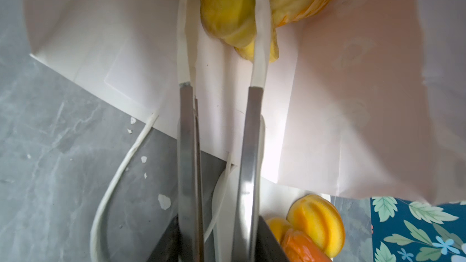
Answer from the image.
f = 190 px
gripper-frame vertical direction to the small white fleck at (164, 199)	Down.
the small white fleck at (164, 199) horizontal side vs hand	Left.
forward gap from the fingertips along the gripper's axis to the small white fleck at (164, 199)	0.042 metres.
